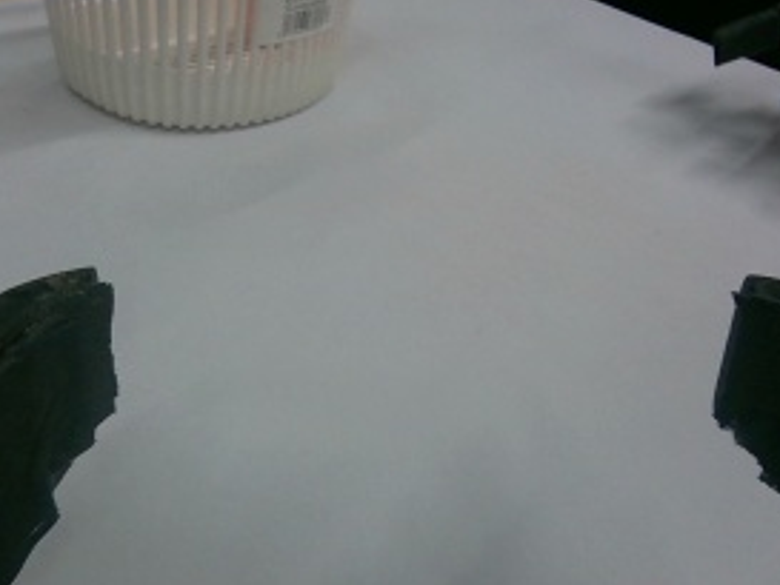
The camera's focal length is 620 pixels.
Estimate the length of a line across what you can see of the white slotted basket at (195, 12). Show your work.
True span ≈ 13.4 cm
Edges: (52, 28), (344, 28)
Span in pixels = 344 - 52 = 292 px
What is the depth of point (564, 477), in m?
0.183
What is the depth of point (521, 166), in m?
0.323
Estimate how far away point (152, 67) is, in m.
0.267
